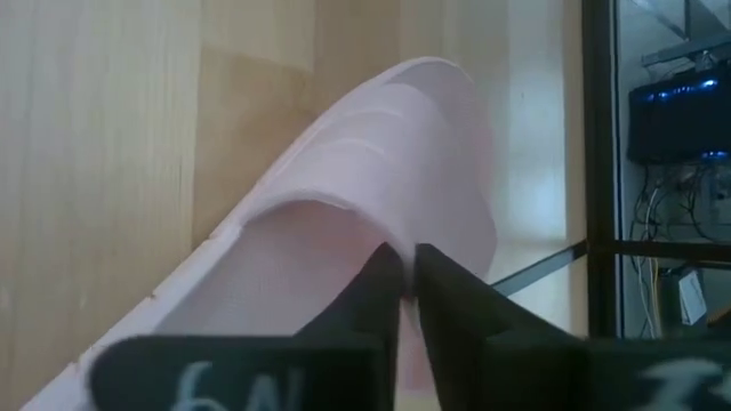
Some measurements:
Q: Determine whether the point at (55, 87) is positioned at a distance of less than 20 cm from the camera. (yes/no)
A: Yes.
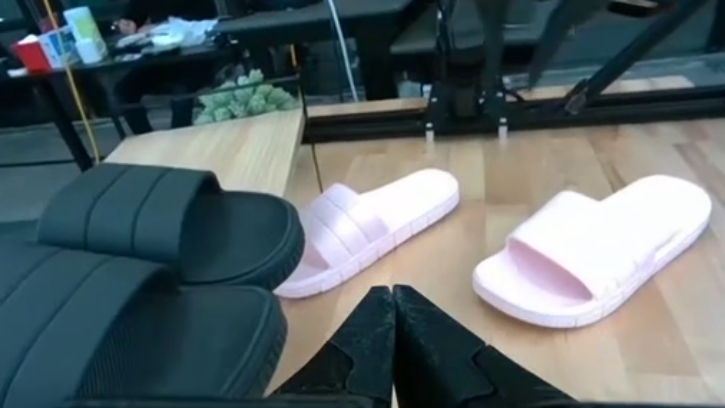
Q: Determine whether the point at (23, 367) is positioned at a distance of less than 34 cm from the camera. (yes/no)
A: Yes.
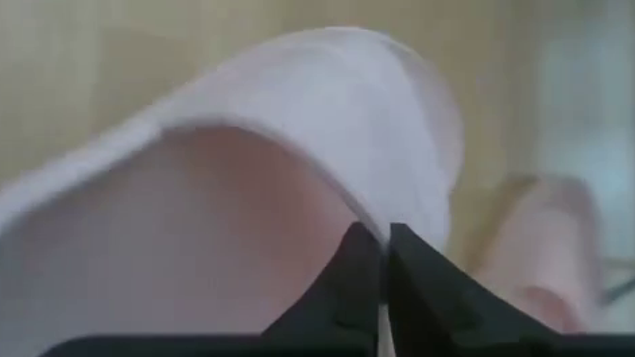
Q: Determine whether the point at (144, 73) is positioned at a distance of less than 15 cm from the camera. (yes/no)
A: No.
